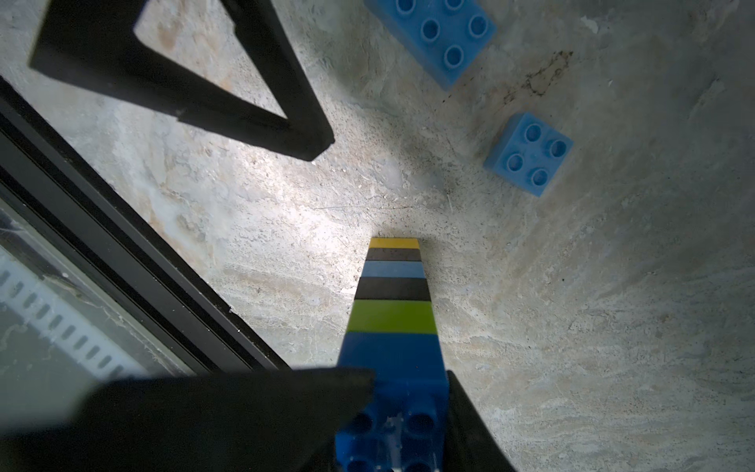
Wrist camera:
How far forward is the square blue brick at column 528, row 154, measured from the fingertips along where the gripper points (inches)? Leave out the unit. 3.4
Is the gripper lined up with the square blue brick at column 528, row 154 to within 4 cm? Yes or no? No.
